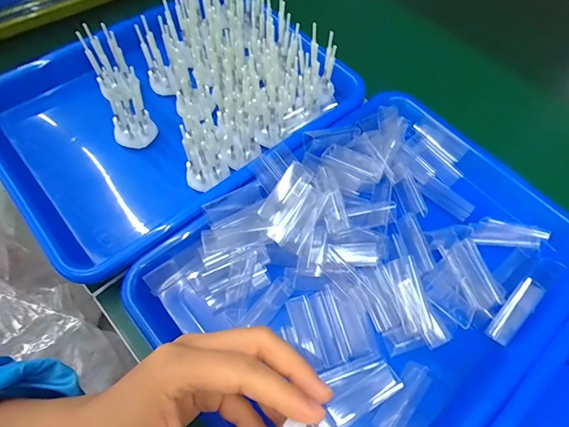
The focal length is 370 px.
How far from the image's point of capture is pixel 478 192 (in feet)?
1.174

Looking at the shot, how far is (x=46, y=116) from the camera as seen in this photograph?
36.6 cm

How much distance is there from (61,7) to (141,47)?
93mm

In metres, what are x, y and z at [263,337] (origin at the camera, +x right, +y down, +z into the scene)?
(-0.012, 0.070, 0.208)

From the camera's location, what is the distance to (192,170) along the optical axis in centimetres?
33.1

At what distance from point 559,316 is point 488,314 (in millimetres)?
50

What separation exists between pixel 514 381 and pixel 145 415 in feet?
0.794

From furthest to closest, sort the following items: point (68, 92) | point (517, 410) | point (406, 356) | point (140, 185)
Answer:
point (68, 92) → point (140, 185) → point (406, 356) → point (517, 410)

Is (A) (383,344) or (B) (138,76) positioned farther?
(B) (138,76)

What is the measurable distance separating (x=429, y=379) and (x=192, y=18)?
16.31 inches

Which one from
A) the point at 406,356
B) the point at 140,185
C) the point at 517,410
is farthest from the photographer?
the point at 140,185

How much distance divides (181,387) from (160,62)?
0.317 m

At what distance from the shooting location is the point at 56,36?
0.414 metres

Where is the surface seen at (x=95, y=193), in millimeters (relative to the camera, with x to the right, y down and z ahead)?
(-167, -18, 327)

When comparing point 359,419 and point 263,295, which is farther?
point 263,295

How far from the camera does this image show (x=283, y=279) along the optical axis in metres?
0.301

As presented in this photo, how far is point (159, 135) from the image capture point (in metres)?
0.360

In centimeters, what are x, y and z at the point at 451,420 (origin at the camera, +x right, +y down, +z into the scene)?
(11.4, 14.2, 25.4)

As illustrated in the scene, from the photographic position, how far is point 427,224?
1.103 feet

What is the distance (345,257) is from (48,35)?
396 mm

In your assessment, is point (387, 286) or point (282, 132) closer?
point (387, 286)

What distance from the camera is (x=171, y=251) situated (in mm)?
290

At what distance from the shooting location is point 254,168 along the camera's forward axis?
32.6cm
